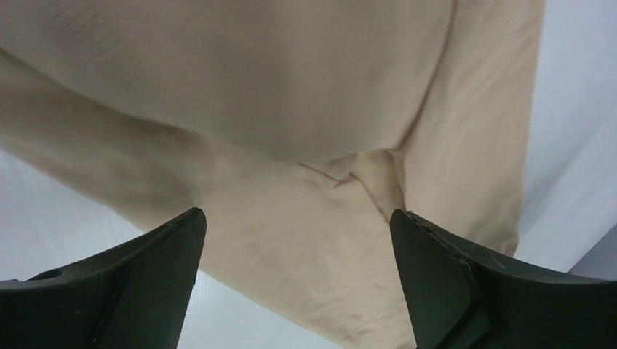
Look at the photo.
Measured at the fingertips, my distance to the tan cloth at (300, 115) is 47 mm.
